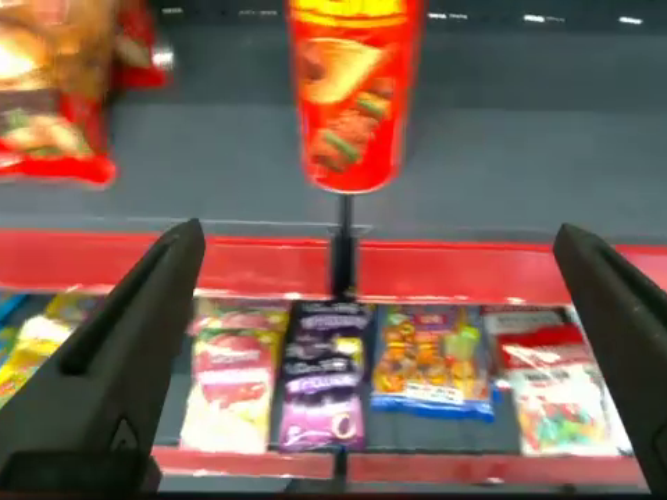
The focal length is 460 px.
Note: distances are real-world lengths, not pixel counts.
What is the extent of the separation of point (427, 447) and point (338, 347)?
18.2 centimetres

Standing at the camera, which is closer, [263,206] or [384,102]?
[384,102]

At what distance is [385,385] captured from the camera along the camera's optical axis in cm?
61.6

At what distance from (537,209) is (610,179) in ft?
0.23

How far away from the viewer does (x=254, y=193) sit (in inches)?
12.06

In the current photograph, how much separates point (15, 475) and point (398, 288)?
0.23 metres

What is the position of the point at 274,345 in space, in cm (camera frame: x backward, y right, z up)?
(-65.1, -8.3, -13.6)

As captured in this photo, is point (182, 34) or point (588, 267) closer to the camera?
point (588, 267)

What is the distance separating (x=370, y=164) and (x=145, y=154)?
0.17 metres

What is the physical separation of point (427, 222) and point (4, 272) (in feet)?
0.91

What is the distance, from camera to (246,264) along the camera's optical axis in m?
0.29

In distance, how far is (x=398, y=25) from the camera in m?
0.23

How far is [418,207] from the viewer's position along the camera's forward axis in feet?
0.95

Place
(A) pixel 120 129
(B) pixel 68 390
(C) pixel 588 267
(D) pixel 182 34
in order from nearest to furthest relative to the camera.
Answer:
1. (B) pixel 68 390
2. (C) pixel 588 267
3. (A) pixel 120 129
4. (D) pixel 182 34

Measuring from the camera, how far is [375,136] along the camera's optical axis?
0.895ft

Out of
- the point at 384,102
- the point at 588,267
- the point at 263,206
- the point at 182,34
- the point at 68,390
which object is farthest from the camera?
the point at 182,34

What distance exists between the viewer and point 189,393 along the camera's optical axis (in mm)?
655

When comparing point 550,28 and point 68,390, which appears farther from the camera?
point 550,28

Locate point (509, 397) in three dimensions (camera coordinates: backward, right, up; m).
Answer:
(-0.617, 0.244, -0.205)

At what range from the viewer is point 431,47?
0.45 metres

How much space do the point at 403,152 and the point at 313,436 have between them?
414 mm

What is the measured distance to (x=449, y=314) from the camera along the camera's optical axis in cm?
68.0

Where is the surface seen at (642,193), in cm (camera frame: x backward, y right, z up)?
(-29.9, 21.0, 3.8)
